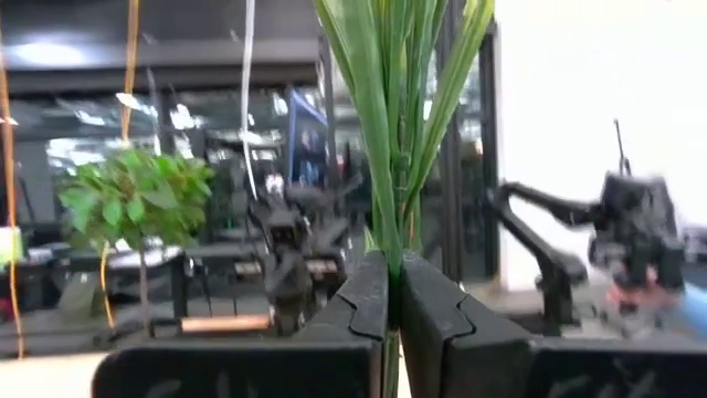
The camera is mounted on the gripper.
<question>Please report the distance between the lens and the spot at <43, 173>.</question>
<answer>Approximately 3407 mm.</answer>
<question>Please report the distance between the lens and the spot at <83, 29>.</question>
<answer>Approximately 3155 mm.</answer>
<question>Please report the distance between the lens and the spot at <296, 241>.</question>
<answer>Approximately 598 mm.</answer>
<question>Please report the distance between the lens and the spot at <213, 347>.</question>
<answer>Approximately 35 mm.</answer>
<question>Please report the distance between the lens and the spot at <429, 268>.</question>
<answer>Approximately 88 mm.</answer>
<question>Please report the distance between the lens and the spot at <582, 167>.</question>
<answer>Approximately 2974 mm.</answer>
